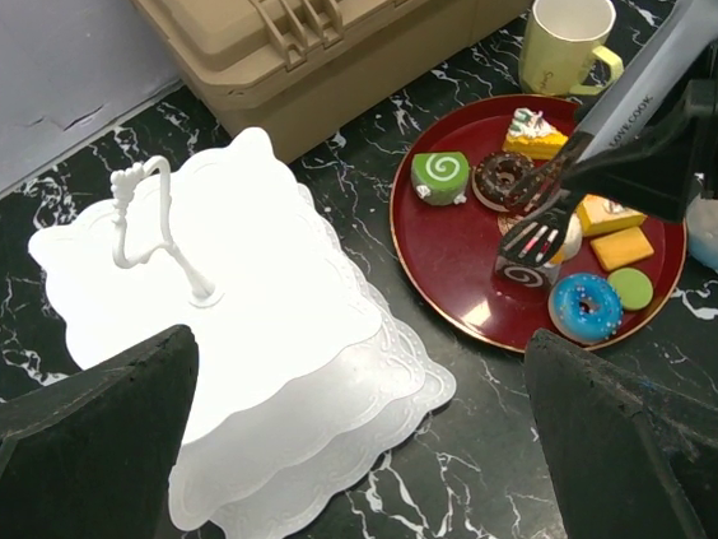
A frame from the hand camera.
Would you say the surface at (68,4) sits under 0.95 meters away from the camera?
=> Yes
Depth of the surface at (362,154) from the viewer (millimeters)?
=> It's 633 millimeters away.
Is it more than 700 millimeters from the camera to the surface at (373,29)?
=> No
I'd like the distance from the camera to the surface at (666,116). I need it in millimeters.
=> Roughly 314 millimeters from the viewpoint.
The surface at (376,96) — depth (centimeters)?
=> Its depth is about 63.3 centimeters.
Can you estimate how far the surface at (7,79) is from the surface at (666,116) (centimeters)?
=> ~62.0 centimeters
